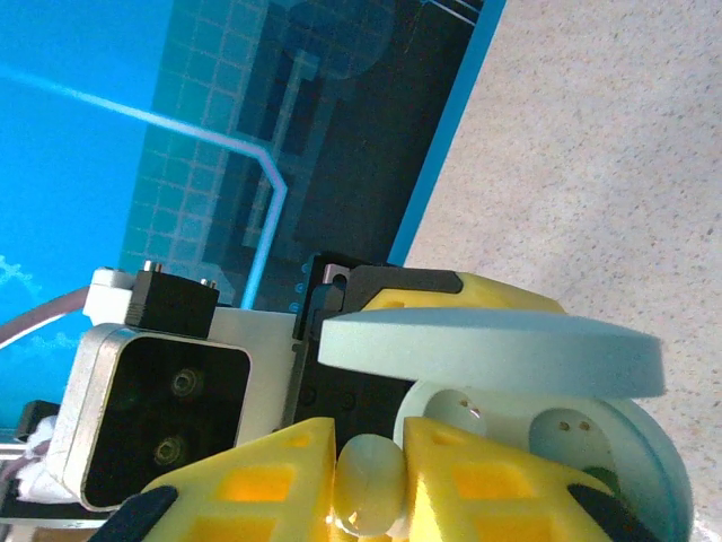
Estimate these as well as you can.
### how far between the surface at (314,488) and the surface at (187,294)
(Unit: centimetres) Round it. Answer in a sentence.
The distance separating the surface at (314,488) and the surface at (187,294) is roughly 8 cm.

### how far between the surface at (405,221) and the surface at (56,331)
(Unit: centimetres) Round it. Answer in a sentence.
The distance separating the surface at (405,221) and the surface at (56,331) is roughly 56 cm.

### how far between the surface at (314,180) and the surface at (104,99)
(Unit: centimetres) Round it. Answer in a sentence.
The distance separating the surface at (314,180) and the surface at (104,99) is roughly 30 cm.

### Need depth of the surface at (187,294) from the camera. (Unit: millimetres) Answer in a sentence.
The z-distance from the camera to the surface at (187,294) is 128 mm.

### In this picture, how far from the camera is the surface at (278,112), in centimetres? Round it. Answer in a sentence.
The z-distance from the camera to the surface at (278,112) is 64 cm.

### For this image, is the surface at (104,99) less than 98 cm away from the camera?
yep

